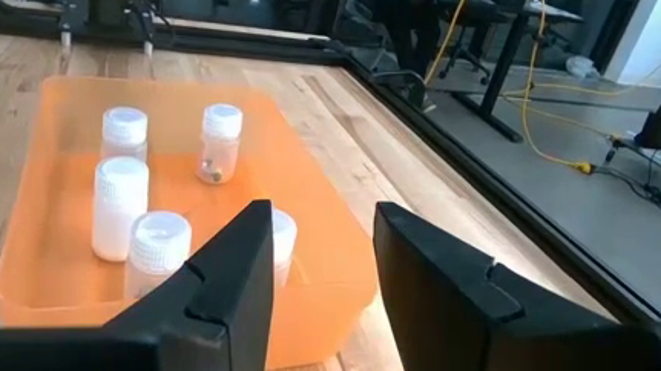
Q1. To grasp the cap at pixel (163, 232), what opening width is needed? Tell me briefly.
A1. About 3 cm.

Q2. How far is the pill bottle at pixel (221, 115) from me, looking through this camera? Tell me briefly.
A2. Looks like 41 cm.

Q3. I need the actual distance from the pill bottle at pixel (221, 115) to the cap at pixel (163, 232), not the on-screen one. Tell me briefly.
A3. My estimate is 16 cm.

